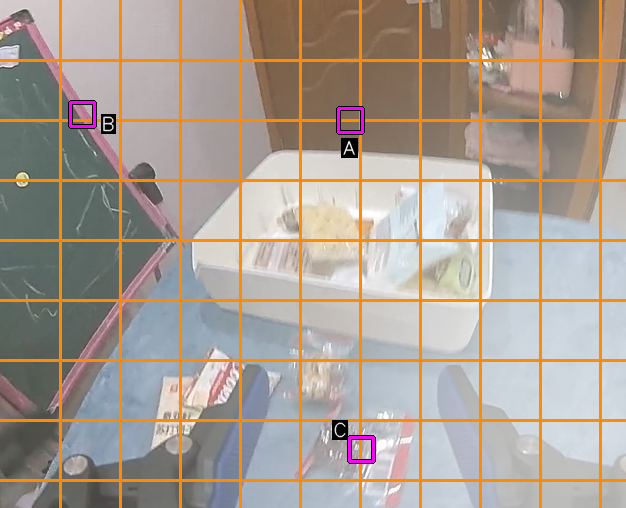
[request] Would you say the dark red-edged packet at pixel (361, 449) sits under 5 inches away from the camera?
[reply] no
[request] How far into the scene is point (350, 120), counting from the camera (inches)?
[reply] 62.3 inches
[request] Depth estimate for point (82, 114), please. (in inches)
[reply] 25.4 inches
